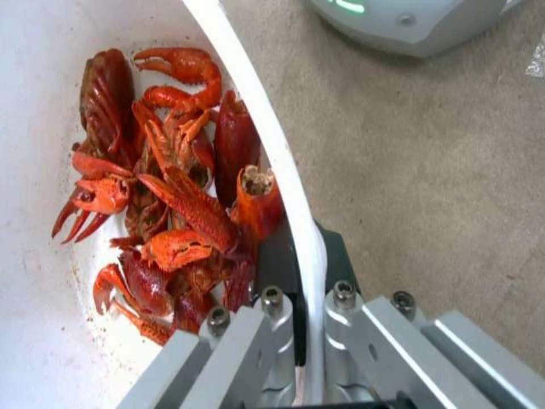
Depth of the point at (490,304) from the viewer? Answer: 0.592 m
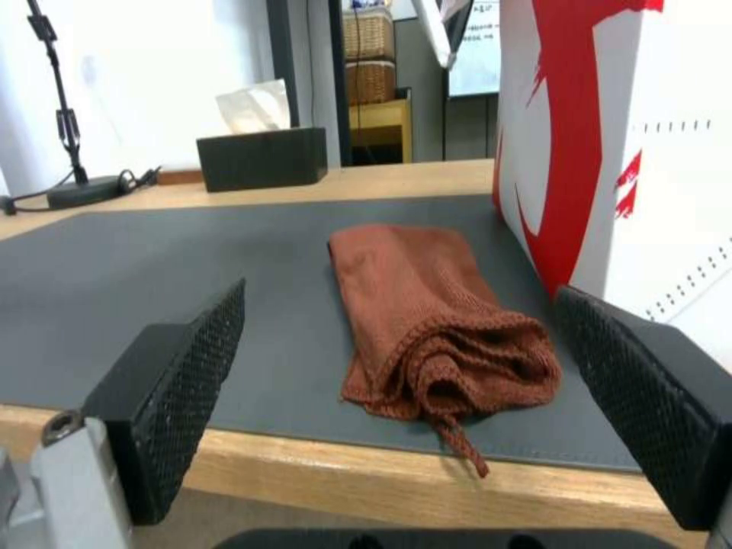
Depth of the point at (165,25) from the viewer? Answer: 0.839 m
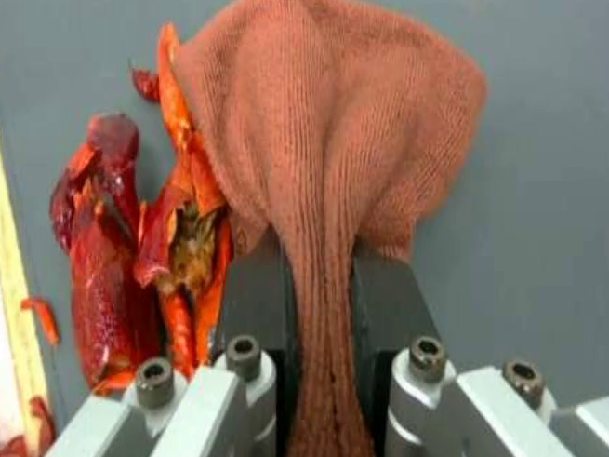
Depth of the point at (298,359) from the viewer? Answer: 0.103 m
